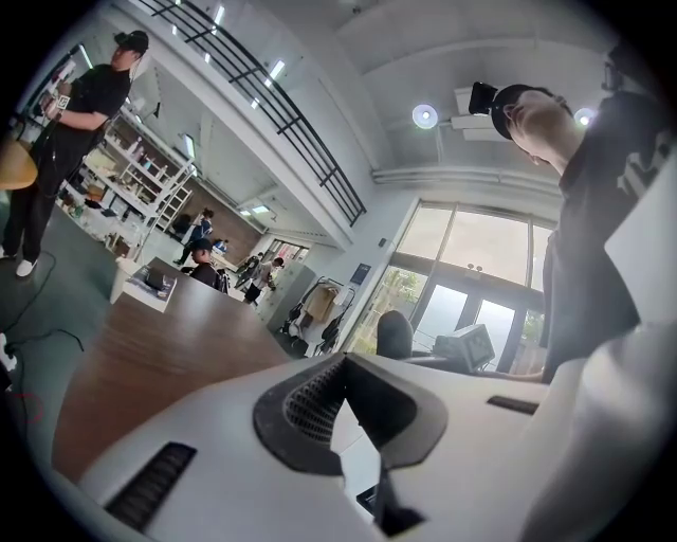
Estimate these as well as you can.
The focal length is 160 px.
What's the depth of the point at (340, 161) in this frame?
About 3235mm.
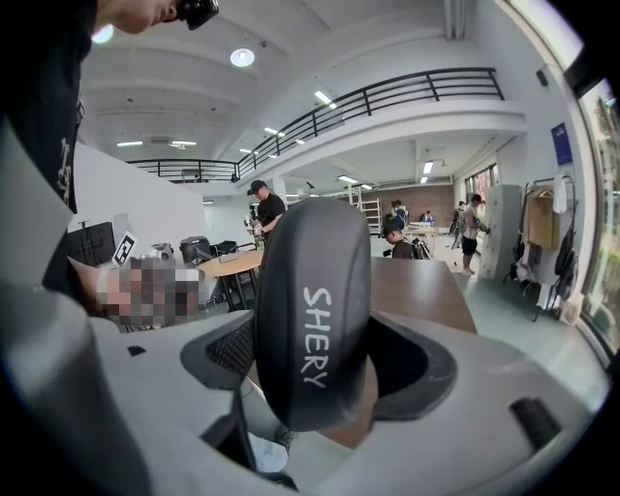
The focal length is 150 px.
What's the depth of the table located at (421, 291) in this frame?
About 632mm.
